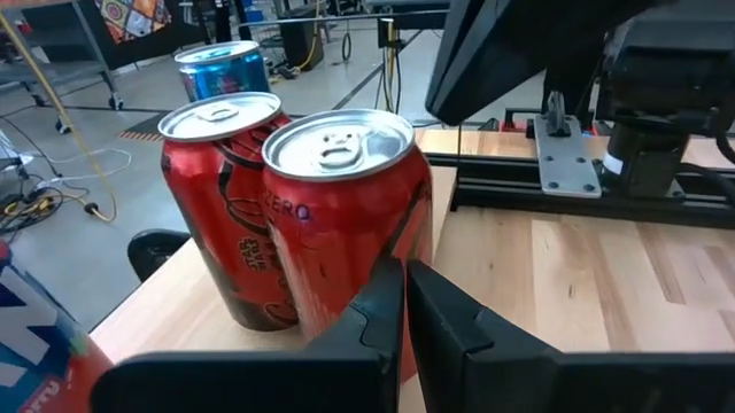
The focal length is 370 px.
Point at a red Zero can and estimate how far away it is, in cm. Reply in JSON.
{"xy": [343, 218], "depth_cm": 11.7}
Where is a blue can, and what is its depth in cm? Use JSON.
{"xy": [222, 67], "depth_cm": 21.9}
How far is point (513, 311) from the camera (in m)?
0.267
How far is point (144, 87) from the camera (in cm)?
404.0
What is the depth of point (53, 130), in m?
3.220
